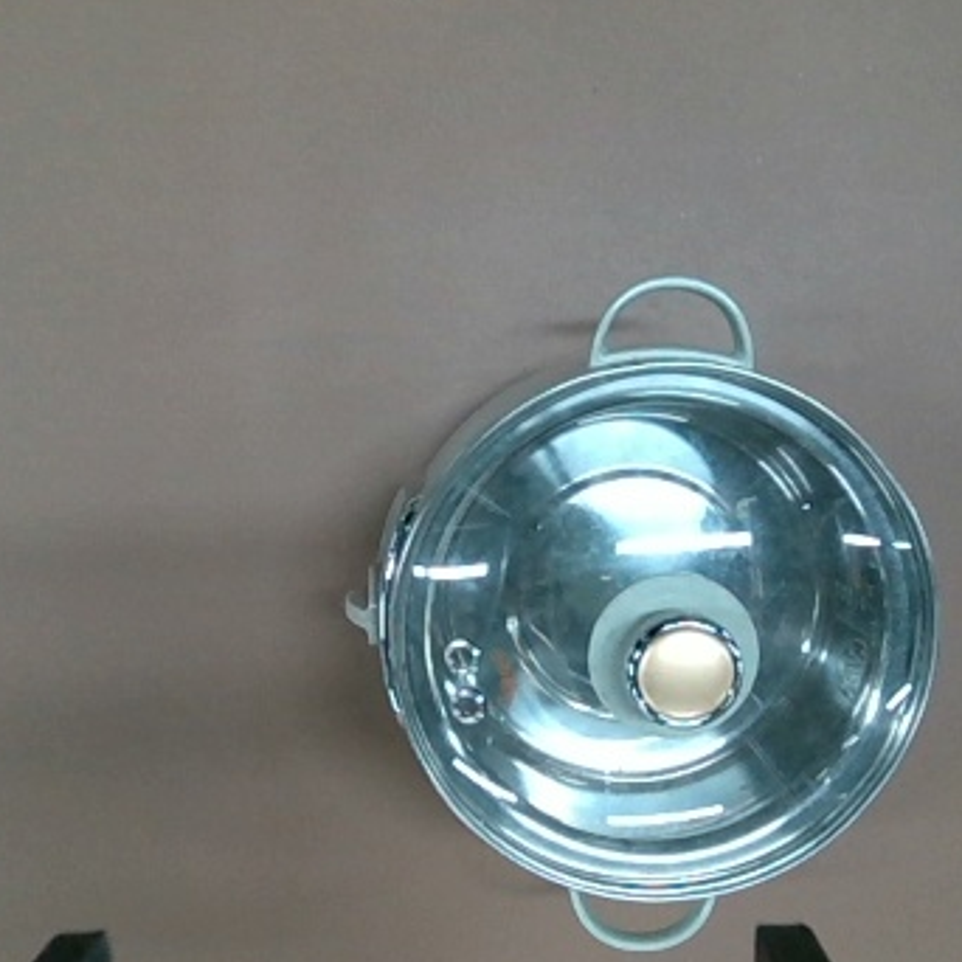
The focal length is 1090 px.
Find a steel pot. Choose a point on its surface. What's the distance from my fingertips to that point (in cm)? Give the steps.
Where the fingertips would meet: pixel (436, 946), depth: about 16.4 cm
Steel pot: pixel (656, 645), depth: about 41.1 cm
Forward = object depth - fingertip depth = 41.1 - 16.4 = 24.7 cm
Right of the fingertips: about 6.7 cm
Down from the fingertips: about -2.4 cm
Total distance = sqrt(forward^2 + right^2 + down^2) = sqrt(24.7^2 + 6.7^2 + (-2.4)^2) = 25.7 cm
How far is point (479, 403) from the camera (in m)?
0.580
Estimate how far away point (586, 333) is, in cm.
57.6
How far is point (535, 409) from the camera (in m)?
0.456
